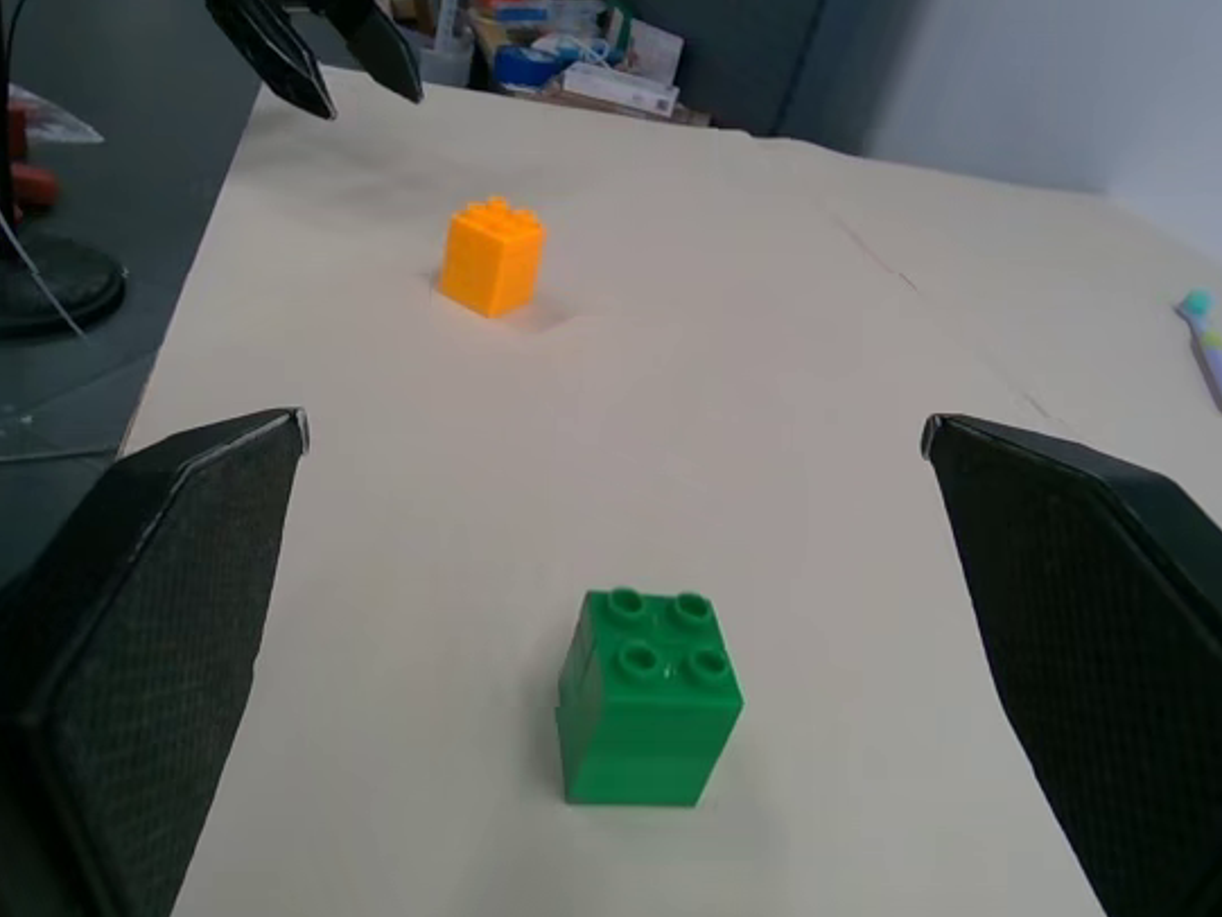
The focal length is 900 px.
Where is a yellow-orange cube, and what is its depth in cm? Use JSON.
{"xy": [495, 245], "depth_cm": 36.3}
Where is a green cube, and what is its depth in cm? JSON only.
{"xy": [651, 703], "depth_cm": 18.1}
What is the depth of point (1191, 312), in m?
0.604
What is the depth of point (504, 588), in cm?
24.7
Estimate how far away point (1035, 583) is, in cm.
8.0
